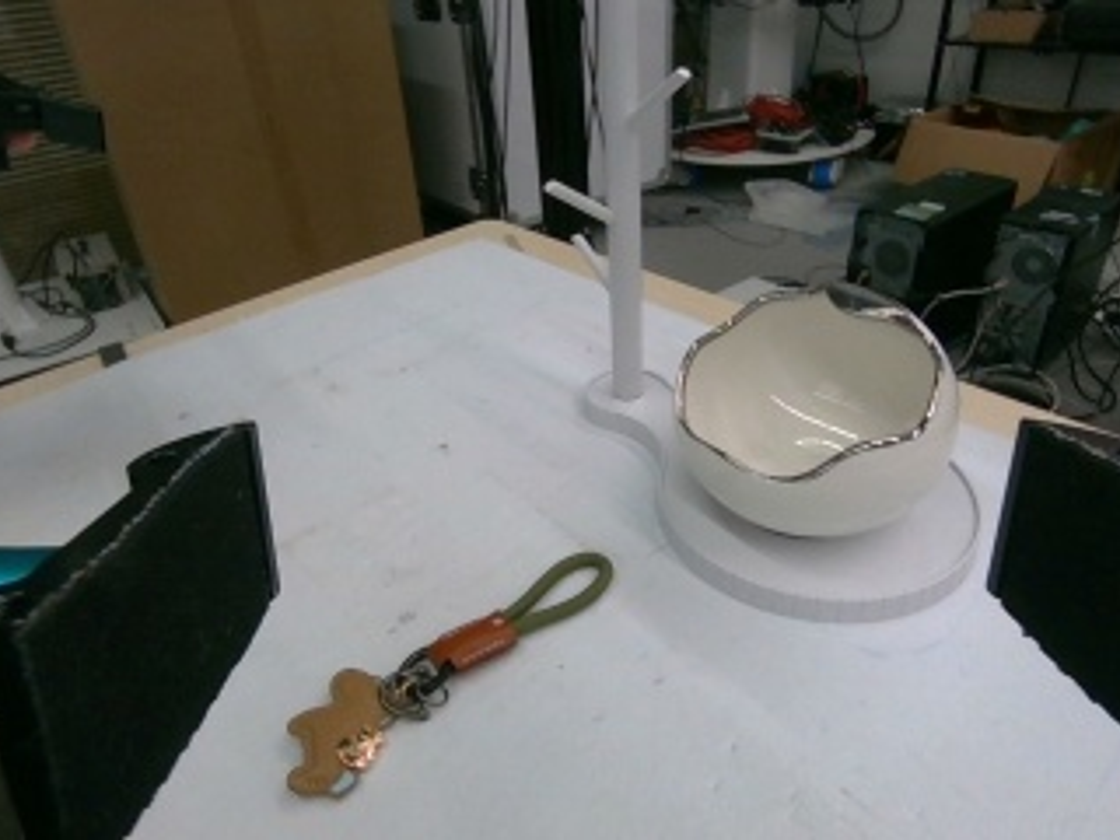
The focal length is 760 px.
Q: In an unaltered print of this photo, which half, left or right, should you tell a friend to check for the bowl @ (x=813, y=393)?
A: Right
Q: To reach the keychain from the image centre, should the gripper move towards or away from the image's left edge?
A: Towards
Q: A person stands in front of the camera, facing it. Which of their hands, left or right, is farther from the bowl @ (x=813, y=393)?
A: Right
